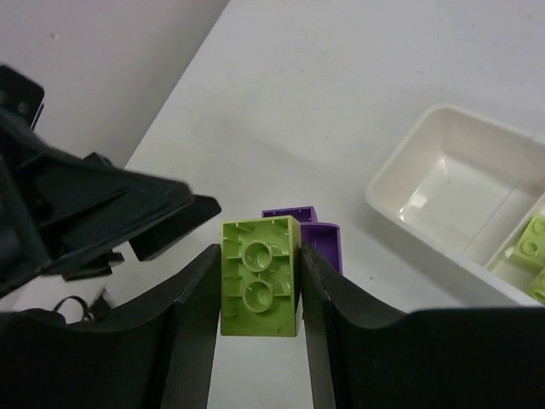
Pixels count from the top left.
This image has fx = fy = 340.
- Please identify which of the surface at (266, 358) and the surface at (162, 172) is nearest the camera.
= surface at (266, 358)
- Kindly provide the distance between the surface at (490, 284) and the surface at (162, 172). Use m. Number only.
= 0.444
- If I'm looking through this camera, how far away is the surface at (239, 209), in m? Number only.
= 0.405
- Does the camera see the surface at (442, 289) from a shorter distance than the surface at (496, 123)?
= no
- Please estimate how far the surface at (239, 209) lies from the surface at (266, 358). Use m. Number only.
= 0.168
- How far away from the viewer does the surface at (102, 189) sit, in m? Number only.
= 0.185
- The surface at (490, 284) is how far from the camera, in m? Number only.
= 0.198
